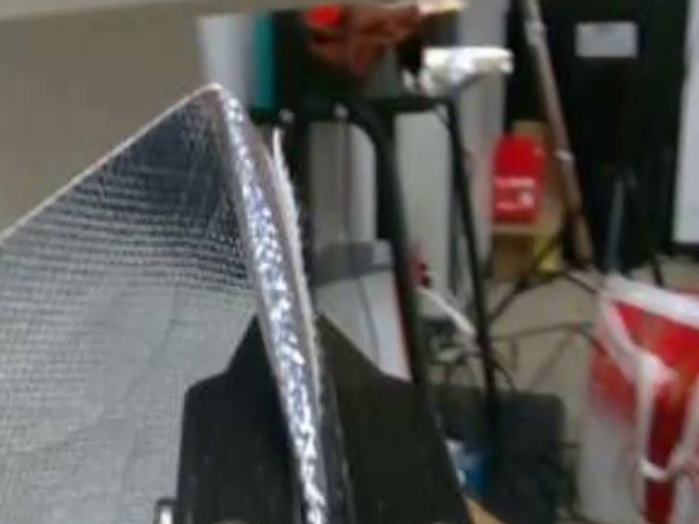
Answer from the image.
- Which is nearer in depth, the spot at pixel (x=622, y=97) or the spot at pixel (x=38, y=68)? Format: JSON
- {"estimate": "spot at pixel (x=38, y=68)"}
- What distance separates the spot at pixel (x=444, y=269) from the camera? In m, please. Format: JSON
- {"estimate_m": 2.01}
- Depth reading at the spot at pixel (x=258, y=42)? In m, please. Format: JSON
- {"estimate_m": 1.12}
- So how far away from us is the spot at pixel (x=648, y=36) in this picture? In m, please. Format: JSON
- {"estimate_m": 2.70}
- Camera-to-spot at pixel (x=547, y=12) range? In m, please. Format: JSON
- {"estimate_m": 2.78}
